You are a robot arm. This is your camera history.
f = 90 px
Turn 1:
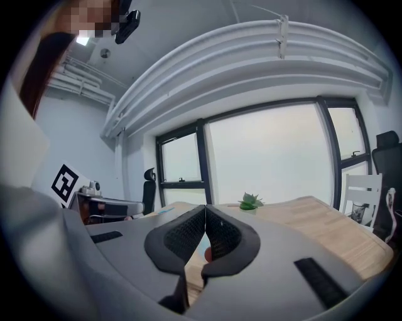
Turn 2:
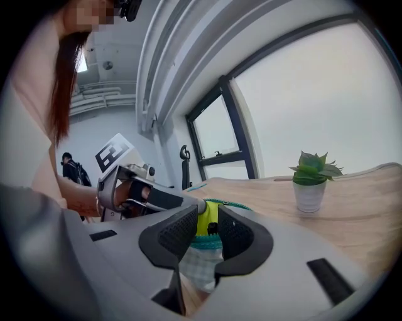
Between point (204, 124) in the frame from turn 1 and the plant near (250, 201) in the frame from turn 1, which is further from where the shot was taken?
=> point (204, 124) in the frame from turn 1
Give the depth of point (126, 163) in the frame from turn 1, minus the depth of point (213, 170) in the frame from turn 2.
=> 0.23 m
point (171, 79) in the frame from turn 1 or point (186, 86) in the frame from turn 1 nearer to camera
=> point (171, 79) in the frame from turn 1
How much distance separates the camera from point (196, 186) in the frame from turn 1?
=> 1.27 m
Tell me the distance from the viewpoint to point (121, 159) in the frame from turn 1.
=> 1.52 m
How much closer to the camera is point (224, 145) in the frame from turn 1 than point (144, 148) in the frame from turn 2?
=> 0.80 m
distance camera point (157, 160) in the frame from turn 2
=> 2.12 m
